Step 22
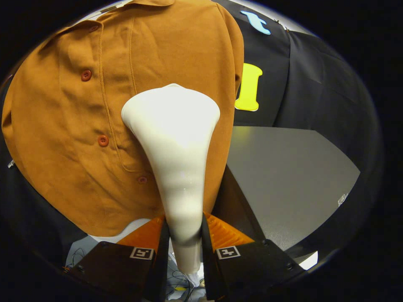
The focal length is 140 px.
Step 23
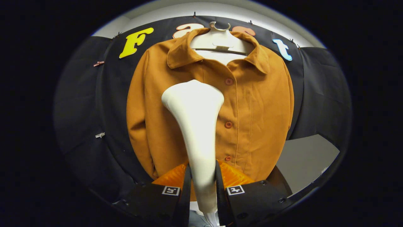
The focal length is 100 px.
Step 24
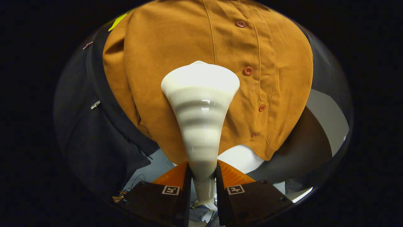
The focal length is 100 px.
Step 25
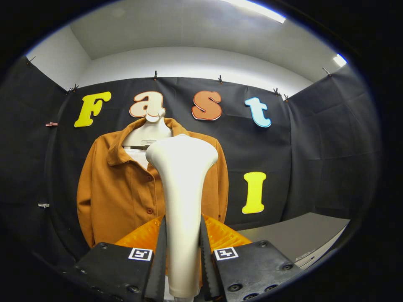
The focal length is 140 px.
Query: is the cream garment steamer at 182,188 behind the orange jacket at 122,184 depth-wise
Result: No.
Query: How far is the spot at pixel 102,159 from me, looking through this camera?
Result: 12.3 inches.
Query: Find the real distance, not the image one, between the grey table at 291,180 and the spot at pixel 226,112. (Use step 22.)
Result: 6.5 inches.
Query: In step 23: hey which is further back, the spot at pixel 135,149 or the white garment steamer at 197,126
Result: The spot at pixel 135,149.
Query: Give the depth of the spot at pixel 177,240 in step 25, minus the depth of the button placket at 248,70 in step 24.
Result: -1.5 inches.
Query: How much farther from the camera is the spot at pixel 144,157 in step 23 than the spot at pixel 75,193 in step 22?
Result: 2.8 inches.
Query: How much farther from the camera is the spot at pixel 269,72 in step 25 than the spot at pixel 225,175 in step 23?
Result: 47.6 inches.
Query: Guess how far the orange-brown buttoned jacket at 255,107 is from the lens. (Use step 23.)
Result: 8.1 inches.
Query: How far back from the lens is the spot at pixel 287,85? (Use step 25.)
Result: 51.1 inches.
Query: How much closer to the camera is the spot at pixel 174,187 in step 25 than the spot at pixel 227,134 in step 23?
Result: 3.9 inches.
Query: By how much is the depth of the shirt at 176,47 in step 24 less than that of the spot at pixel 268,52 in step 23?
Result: 2.9 inches.
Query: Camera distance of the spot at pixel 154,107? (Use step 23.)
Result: 7.7 inches.
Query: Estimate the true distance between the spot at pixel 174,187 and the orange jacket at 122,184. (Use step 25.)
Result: 10.5 inches.
